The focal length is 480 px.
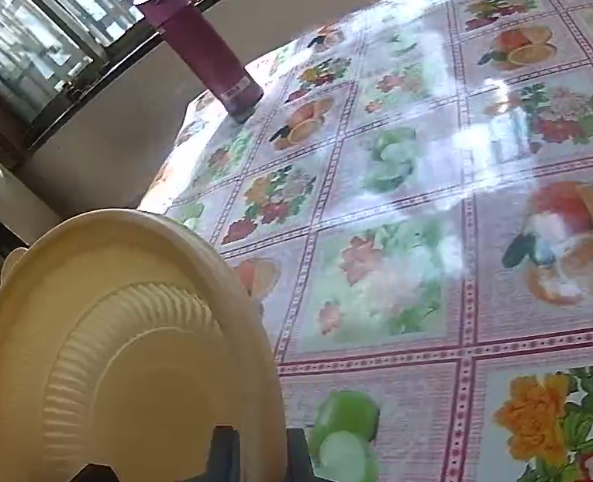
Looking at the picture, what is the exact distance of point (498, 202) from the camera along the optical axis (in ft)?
0.919

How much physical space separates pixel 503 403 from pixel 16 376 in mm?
213

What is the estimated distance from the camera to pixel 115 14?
5.017ft

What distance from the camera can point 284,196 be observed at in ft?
1.414

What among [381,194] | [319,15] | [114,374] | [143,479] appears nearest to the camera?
[143,479]

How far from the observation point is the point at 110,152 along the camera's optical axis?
1.814 meters

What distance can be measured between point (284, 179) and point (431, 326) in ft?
0.813

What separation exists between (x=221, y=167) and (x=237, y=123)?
102mm

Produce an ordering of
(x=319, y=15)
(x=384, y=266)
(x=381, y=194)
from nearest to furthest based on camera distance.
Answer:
(x=384, y=266) < (x=381, y=194) < (x=319, y=15)

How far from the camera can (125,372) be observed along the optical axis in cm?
17.4

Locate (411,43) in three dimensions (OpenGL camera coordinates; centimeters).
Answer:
(13.5, 23.2, -51.5)

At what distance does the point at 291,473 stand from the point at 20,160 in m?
2.233

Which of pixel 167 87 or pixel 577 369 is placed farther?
pixel 167 87

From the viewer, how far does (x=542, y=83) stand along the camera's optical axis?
0.333 m

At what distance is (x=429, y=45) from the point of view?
486 mm

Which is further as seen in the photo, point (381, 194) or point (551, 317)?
point (381, 194)

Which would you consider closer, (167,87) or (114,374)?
(114,374)

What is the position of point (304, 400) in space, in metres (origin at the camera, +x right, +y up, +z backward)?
(0.005, -0.090, -0.261)

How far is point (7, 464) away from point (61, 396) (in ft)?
0.123

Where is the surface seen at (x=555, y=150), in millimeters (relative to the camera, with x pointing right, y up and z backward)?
(170, 65, -279)

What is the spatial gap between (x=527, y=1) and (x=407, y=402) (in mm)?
460

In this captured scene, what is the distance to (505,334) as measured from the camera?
0.716 ft

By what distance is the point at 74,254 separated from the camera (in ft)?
0.548
